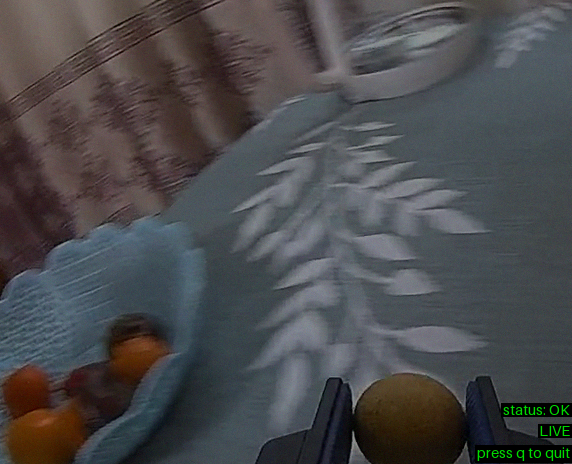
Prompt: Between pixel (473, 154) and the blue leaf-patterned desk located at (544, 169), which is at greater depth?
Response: pixel (473, 154)

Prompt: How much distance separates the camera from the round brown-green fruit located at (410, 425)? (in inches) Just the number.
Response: 4.3

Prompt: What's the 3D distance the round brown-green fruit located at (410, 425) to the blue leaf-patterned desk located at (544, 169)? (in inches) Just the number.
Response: 9.2

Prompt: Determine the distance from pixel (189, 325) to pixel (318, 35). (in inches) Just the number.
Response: 13.0

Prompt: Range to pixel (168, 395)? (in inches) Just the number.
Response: 10.2

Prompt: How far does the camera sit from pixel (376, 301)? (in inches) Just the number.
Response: 10.8

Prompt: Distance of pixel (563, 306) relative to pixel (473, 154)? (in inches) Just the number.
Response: 6.0

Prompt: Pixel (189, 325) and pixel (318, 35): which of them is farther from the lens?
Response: pixel (318, 35)

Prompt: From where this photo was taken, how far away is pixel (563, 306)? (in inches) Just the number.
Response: 8.3

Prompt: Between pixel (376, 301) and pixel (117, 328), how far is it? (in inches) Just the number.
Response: 6.4

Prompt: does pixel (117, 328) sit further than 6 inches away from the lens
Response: Yep.

